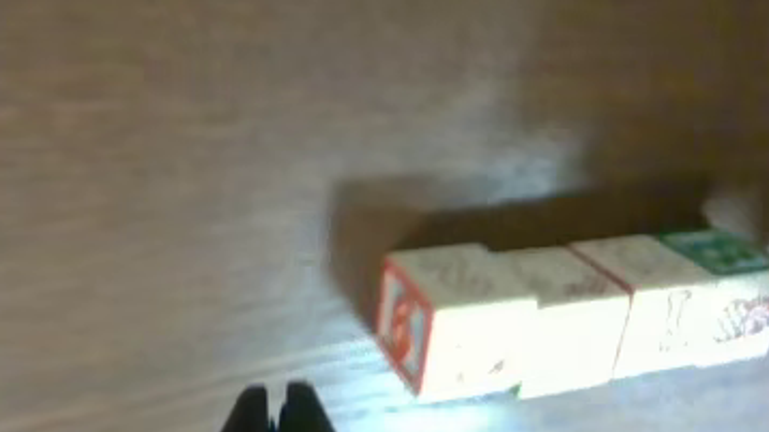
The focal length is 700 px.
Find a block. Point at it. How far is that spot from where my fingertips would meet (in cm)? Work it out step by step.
Where the fingertips would meet: at (276, 420), depth ≈ 9.5 cm
Block: at (456, 310), depth ≈ 17.1 cm
Forward = object depth - fingertip depth = 17.1 - 9.5 = 7.6 cm
Right of the fingertips ≈ 4.3 cm
Down from the fingertips ≈ 0.0 cm
Straight-line distance = sqrt(forward^2 + right^2 + down^2) = sqrt(7.6^2 + 4.3^2 + 0.0^2) = 8.7 cm
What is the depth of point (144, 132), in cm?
16.5
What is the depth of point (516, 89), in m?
0.191
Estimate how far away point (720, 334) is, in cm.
20.4
